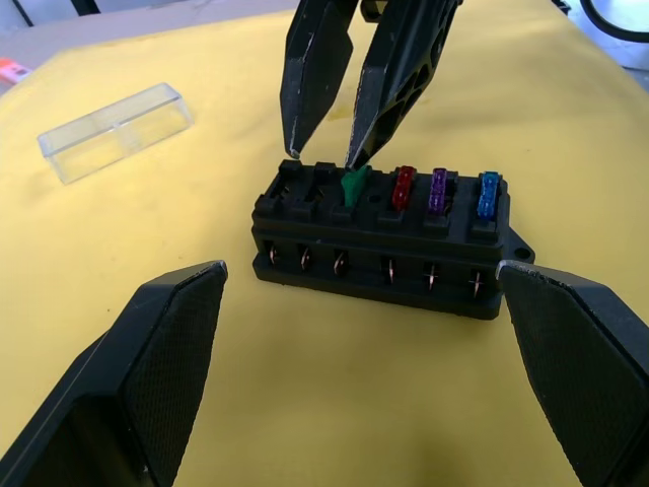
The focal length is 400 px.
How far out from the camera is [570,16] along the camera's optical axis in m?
0.30

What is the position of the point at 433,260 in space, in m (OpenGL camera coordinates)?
(0.038, -0.005, -0.137)

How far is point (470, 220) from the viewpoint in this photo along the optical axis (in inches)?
5.26

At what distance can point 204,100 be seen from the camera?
0.974 feet

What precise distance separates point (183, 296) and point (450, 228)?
92mm

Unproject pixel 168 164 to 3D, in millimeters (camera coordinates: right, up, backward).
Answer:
(-96, 51, -248)

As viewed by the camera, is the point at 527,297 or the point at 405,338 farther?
the point at 405,338

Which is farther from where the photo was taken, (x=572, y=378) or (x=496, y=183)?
(x=496, y=183)

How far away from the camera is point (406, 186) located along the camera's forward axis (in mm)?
143

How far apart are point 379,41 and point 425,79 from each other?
3.1 centimetres

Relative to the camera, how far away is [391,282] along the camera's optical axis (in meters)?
0.15

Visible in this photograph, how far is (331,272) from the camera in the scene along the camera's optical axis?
0.16m

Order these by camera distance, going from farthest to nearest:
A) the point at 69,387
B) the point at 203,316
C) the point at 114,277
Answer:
1. the point at 114,277
2. the point at 203,316
3. the point at 69,387

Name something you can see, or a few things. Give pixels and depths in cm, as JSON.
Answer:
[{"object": "purple fuse", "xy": [438, 189], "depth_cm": 13.7}, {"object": "green fuse", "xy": [354, 187], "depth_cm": 15.0}, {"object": "blue fuse", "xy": [489, 194], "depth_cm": 13.2}, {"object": "red fuse", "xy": [405, 185], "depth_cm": 14.3}]

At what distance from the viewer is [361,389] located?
0.13m

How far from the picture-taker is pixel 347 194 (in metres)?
0.15

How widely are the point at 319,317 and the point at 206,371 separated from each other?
0.238 ft

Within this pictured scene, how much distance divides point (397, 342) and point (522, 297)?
0.197ft
